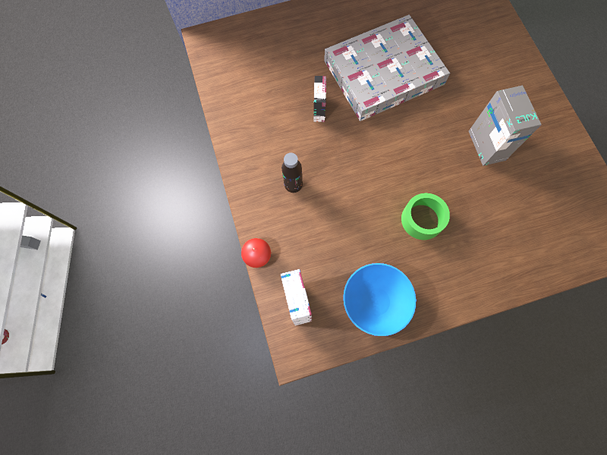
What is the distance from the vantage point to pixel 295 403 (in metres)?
1.681

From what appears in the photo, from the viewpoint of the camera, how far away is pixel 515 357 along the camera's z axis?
1717mm

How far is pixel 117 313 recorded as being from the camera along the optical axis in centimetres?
180.2

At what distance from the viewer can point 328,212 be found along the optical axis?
3.235 feet

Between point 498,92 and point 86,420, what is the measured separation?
1875 mm

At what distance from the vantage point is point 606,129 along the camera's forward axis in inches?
79.66

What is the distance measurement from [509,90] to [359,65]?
366mm

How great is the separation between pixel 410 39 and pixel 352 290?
2.221ft

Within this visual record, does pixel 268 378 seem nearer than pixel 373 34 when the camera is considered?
No

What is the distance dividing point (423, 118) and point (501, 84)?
0.239 meters

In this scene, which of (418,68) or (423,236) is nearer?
(423,236)

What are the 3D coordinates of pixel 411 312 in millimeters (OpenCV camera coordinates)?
(229, 179, 865)

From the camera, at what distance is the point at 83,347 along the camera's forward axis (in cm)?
176.2

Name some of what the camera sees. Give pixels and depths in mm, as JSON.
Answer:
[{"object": "box", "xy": [504, 125], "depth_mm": 887}, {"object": "bowl", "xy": [379, 299], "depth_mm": 918}]

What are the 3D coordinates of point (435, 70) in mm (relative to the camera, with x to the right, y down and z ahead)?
(336, -400, 1043)

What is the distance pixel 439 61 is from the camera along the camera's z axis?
1.051m

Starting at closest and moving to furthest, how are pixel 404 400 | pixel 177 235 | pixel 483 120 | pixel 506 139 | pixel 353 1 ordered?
pixel 506 139, pixel 483 120, pixel 353 1, pixel 404 400, pixel 177 235

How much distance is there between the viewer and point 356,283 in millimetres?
913
